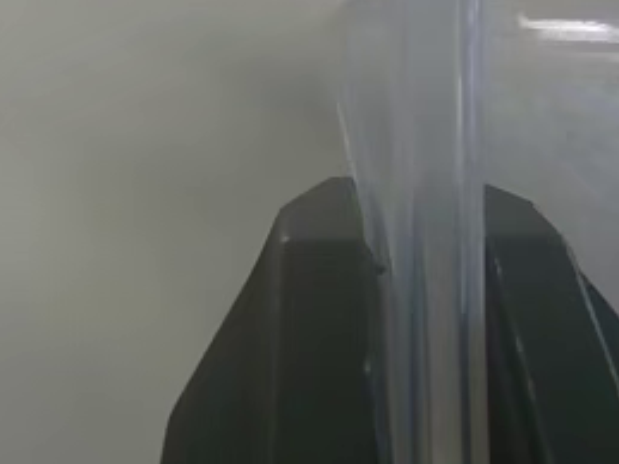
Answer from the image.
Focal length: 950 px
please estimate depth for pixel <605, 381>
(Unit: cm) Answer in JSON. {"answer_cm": 6.8}
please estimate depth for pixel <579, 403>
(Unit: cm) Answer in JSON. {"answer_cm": 6.7}
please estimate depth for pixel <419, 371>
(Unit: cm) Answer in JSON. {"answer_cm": 8.0}
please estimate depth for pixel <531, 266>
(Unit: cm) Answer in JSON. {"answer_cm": 7.7}
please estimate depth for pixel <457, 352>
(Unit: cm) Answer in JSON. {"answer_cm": 7.7}
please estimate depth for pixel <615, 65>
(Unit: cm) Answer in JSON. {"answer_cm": 13.6}
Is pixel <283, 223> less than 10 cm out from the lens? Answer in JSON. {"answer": true}
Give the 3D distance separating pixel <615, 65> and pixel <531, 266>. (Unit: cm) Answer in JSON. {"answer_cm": 7.0}
